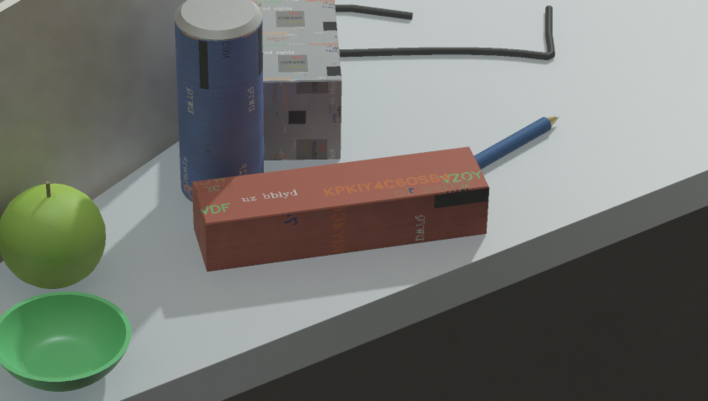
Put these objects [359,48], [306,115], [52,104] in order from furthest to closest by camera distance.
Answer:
1. [359,48]
2. [306,115]
3. [52,104]

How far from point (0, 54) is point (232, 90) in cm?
14.6

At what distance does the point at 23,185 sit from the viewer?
4.390 feet

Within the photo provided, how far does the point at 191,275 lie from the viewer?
4.402 feet

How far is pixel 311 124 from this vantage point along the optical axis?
1.424 metres

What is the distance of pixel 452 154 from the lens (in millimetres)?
1384

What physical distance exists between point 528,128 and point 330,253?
0.595 ft

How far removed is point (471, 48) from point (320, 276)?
0.272 m

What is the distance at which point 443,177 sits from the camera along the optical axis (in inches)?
53.70

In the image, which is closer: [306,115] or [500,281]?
[500,281]

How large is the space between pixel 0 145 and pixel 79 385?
163mm

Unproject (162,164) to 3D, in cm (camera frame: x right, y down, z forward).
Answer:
(-12.4, -2.4, 143.5)

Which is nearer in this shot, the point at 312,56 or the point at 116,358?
the point at 116,358

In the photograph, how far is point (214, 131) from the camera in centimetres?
135.4

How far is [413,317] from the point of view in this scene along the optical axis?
34.85 inches

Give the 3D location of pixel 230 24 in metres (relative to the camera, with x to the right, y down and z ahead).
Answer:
(-0.074, -0.105, 1.321)

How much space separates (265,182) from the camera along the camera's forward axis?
1.357 meters
